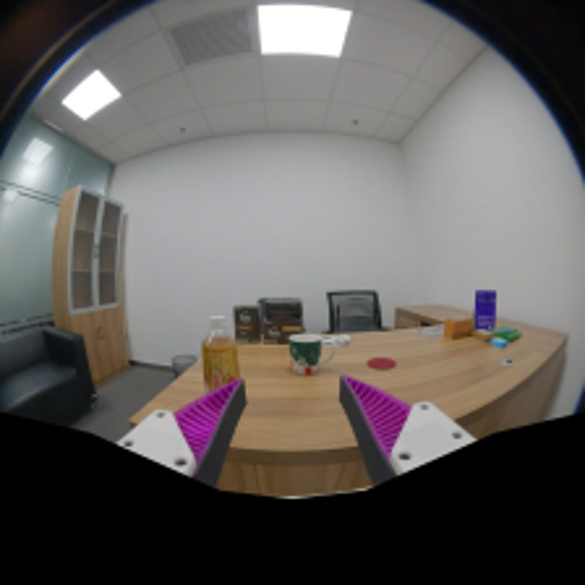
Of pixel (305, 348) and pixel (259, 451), pixel (305, 348) is higher.
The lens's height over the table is 24.0cm.
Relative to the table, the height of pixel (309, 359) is 4.2cm.
